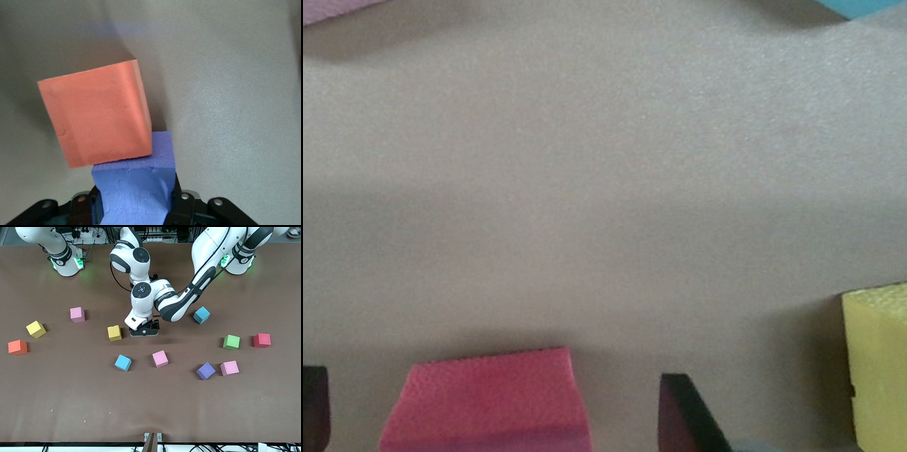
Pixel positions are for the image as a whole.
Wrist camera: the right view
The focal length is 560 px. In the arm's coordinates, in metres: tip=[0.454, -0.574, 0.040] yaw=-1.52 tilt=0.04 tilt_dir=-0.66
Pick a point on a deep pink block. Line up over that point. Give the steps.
Deep pink block: pixel (483, 435)
Going straight down, the gripper lands at: (494, 401)
Error right in the picture: about -0.003 m
Error up in the picture: about -0.004 m
Picture right, in the arm's axes = (cos(yaw), sin(yaw)) = (cos(-1.52), sin(-1.52)) = (0.051, -0.999)
Picture up, in the arm's axes = (-sin(yaw), cos(yaw)) = (0.999, 0.051)
Move = error right * picture right + error up * picture up = -0.003 * (0.051, -0.999) + (-0.004) * (0.999, 0.051) = (-0.004, 0.003) m
Target = tip + move = (0.454, -0.574) + (-0.004, 0.003) = (0.450, -0.571) m
Distance to move = sqrt((-0.004)^2 + 0.003^2) = 0.005 m
Lined up to begin with (within 0.02 m)? 0.005 < 0.02, so yes
